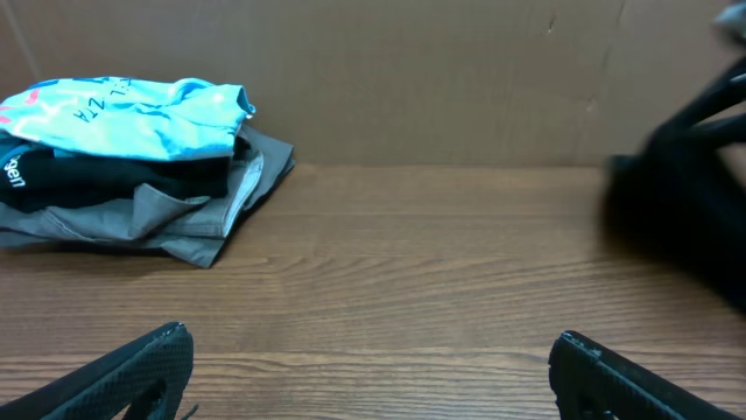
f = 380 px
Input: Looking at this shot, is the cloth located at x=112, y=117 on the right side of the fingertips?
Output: No.
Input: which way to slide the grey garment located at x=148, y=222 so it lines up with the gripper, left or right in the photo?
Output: right
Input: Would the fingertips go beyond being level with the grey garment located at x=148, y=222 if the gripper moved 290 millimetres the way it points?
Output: Yes.
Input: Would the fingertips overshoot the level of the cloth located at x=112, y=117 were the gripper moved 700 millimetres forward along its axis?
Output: Yes.
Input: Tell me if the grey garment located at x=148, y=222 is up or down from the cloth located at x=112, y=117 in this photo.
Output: down
